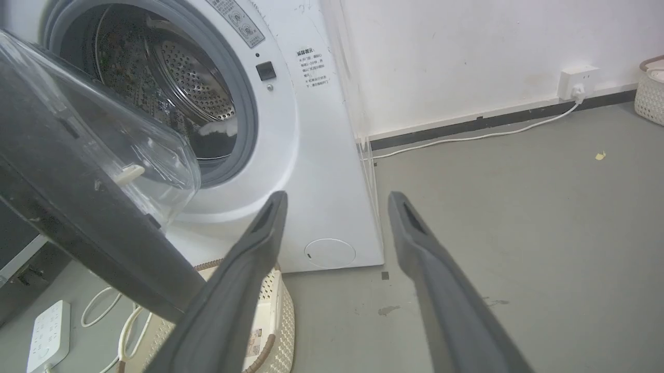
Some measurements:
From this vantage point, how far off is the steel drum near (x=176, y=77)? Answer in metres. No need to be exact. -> Depth: 0.64 m.
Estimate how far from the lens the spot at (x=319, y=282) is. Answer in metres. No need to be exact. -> It's 0.62 m away.
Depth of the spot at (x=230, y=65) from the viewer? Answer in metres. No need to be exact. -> About 0.34 m.
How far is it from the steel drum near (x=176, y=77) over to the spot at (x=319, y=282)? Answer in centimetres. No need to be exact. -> Around 63 cm.
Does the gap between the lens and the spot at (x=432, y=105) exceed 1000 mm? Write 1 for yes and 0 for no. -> 0
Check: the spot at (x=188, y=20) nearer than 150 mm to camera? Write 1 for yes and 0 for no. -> 0
